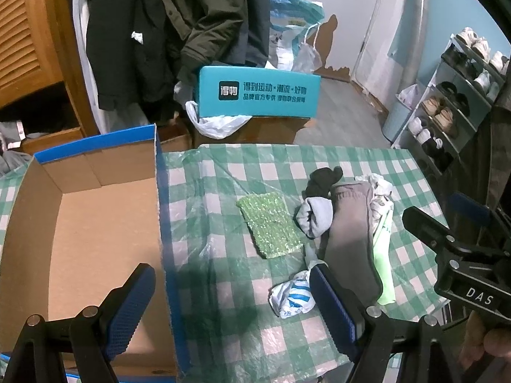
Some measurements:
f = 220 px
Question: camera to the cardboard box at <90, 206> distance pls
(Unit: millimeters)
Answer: Looks like 330 millimeters.

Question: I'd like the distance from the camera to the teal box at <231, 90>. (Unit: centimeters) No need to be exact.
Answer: About 51 centimeters from the camera.

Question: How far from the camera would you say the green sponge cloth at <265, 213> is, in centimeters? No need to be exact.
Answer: 34 centimeters, roughly.

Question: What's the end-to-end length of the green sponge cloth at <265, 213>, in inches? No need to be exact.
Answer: close to 4 inches

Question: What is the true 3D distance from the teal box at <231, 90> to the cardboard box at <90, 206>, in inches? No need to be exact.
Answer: ~17 inches

